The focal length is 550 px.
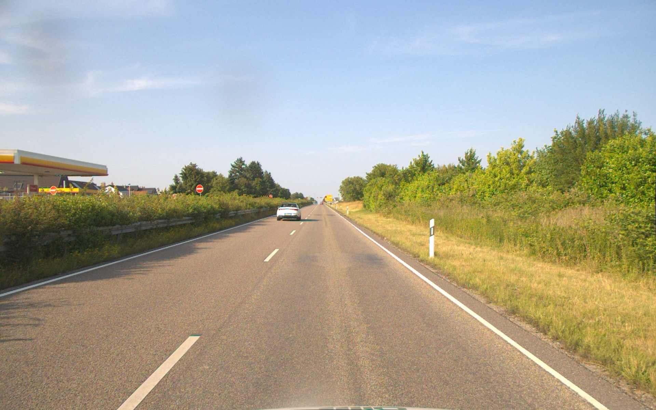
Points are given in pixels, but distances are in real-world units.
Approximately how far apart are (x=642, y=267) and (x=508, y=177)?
98.5ft

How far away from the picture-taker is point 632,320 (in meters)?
7.34

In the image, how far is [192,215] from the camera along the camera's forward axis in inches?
1022

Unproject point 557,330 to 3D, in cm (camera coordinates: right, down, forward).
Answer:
(276, 152, 680)

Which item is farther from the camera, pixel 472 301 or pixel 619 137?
pixel 619 137

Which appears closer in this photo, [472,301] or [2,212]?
[472,301]

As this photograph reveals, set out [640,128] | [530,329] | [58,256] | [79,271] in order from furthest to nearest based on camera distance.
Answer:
1. [640,128]
2. [58,256]
3. [79,271]
4. [530,329]

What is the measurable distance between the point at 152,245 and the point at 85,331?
465 inches

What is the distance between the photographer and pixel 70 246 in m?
13.4

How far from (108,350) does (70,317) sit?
79.0 inches

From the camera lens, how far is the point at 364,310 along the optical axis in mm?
7974

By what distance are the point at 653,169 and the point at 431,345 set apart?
26978mm

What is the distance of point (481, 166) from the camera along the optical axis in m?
53.5

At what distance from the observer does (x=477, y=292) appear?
1007 cm

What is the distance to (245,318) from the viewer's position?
24.2 ft

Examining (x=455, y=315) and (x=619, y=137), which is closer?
(x=455, y=315)

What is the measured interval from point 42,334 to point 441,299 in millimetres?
5790

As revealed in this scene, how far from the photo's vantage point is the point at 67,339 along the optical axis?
6.10 meters

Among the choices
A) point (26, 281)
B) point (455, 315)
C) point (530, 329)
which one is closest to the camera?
point (530, 329)

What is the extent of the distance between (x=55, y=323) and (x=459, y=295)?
20.4 feet

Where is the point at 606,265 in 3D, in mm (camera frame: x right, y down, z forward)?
(6946, 1547, 14005)

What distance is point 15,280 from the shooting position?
9878mm

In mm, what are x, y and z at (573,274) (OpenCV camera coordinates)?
(5505, 1583, 12639)
